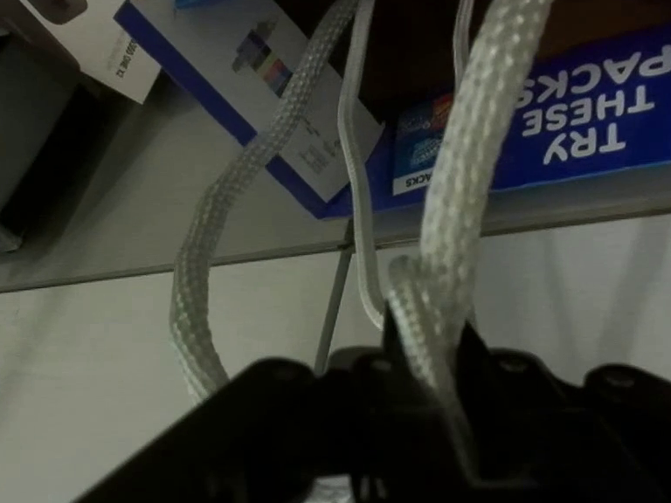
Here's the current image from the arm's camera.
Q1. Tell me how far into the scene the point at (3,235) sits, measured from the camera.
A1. ~56.1 centimeters

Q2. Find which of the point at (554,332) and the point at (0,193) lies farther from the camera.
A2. The point at (0,193)

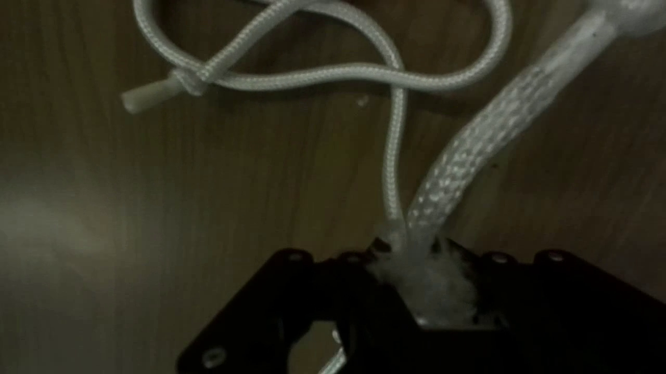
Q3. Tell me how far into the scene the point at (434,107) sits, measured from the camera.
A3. ~16.6 centimeters

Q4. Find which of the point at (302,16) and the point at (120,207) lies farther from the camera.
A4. The point at (120,207)

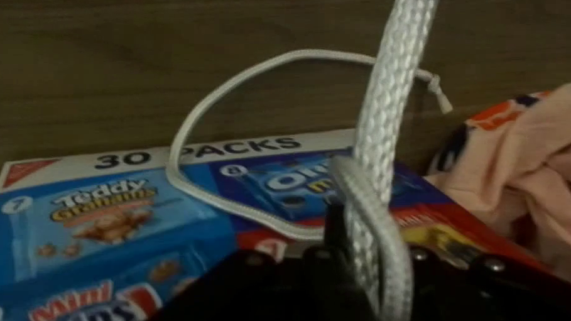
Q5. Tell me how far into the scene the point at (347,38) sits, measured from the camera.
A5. ~31.8 centimeters

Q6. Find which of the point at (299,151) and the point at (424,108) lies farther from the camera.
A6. The point at (424,108)

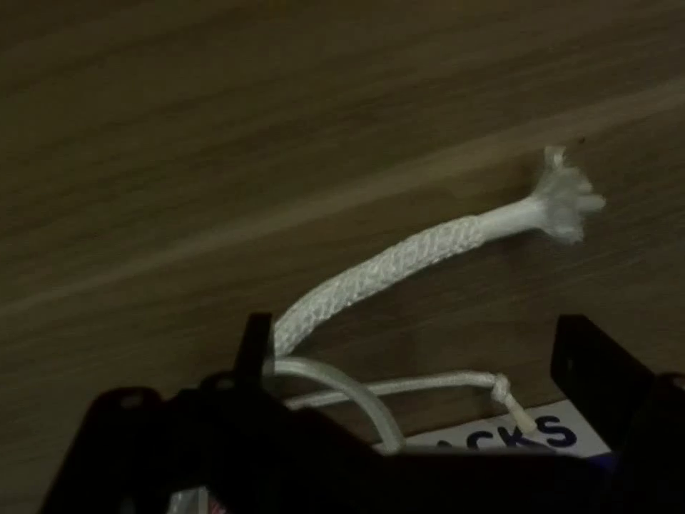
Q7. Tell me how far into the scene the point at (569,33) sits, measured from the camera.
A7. ~18.9 centimeters

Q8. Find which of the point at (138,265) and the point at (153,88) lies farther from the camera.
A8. The point at (138,265)

